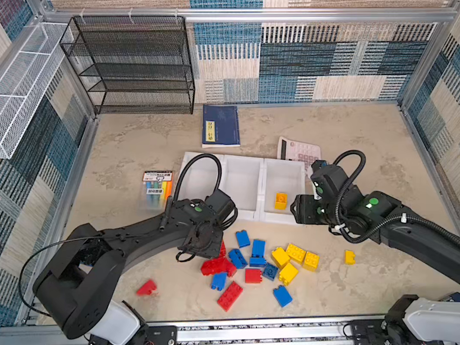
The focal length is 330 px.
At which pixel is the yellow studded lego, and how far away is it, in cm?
(295, 252), 86.7 cm
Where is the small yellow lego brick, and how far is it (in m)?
(351, 256), 0.865 m
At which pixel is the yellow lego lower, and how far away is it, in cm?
(288, 274), 82.9 cm
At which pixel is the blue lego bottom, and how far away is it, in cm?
(283, 296), 80.7 cm
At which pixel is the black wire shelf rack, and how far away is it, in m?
(126, 64), 1.113 m
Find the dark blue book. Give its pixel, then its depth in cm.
(220, 122), 116.7 cm
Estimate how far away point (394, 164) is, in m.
1.054
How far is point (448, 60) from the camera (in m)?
1.012
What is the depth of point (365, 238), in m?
0.558
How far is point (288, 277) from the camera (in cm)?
81.9
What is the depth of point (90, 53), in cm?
103.4
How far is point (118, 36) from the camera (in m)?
1.029
